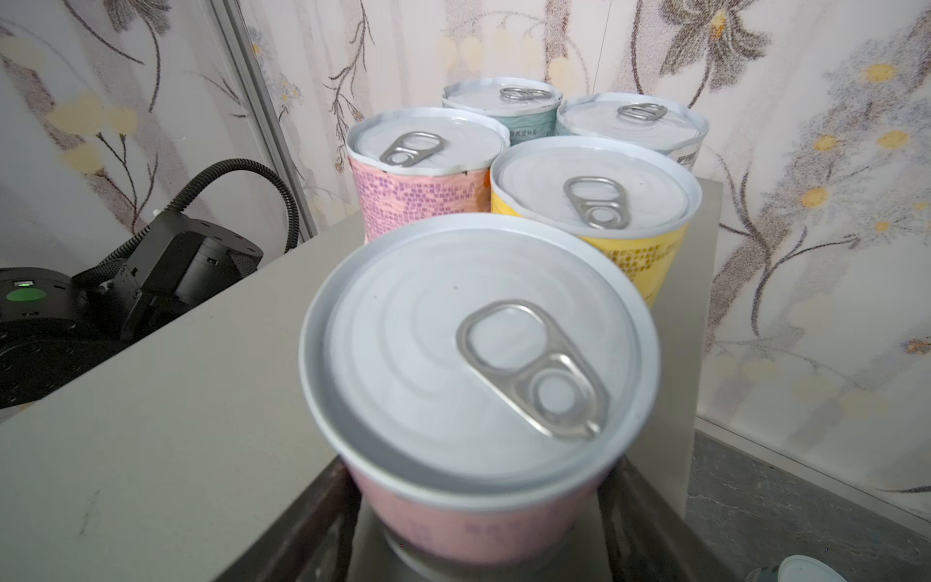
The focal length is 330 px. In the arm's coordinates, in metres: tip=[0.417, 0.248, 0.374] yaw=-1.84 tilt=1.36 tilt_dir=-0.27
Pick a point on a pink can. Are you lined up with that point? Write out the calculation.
Pink can: pixel (480, 354)
Going straight down, the gripper lands at: (474, 467)
Error right in the picture: about 0.002 m
Error up in the picture: about 0.001 m
Picture right, in the arm's axes = (cos(yaw), sin(yaw)) = (cos(-1.84), sin(-1.84)) = (-0.266, -0.964)
Picture up, in the arm's axes = (-sin(yaw), cos(yaw)) = (0.964, -0.266)
Move = error right * picture right + error up * picture up = 0.002 * (-0.266, -0.964) + 0.001 * (0.964, -0.266) = (0.000, -0.002) m
New position = tip + move = (0.417, 0.248) + (0.000, -0.002) = (0.417, 0.246) m
Distance to move = sqrt(0.000^2 + (-0.002)^2) = 0.002 m
Lined up (within 0.02 m)? 0.002 < 0.02, so yes
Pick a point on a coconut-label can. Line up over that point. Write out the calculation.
Coconut-label can: pixel (651, 122)
Going straight down, the gripper lands at: (474, 467)
Error right in the picture: about 0.092 m
Error up in the picture: about 0.139 m
Picture right, in the arm's axes = (cos(yaw), sin(yaw)) = (cos(-1.84), sin(-1.84)) = (-0.266, -0.964)
Picture up, in the arm's axes = (-sin(yaw), cos(yaw)) = (0.964, -0.266)
Move = error right * picture right + error up * picture up = 0.092 * (-0.266, -0.964) + 0.139 * (0.964, -0.266) = (0.110, -0.126) m
New position = tip + move = (0.417, 0.248) + (0.110, -0.126) = (0.527, 0.122) m
Distance to move = sqrt(0.110^2 + (-0.126)^2) = 0.167 m
Already lined up (within 0.02 m)? 0.167 >= 0.02, so no
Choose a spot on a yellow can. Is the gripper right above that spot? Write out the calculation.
Yellow can: pixel (609, 190)
Going straight down, the gripper lands at: (474, 467)
Error right in the picture: about 0.049 m
Error up in the picture: about 0.070 m
Picture right, in the arm's axes = (cos(yaw), sin(yaw)) = (cos(-1.84), sin(-1.84)) = (-0.266, -0.964)
Picture up, in the arm's axes = (-sin(yaw), cos(yaw)) = (0.964, -0.266)
Move = error right * picture right + error up * picture up = 0.049 * (-0.266, -0.964) + 0.070 * (0.964, -0.266) = (0.054, -0.066) m
New position = tip + move = (0.417, 0.248) + (0.054, -0.066) = (0.471, 0.182) m
Distance to move = sqrt(0.054^2 + (-0.066)^2) = 0.085 m
Lined up (within 0.02 m)? 0.085 >= 0.02, so no
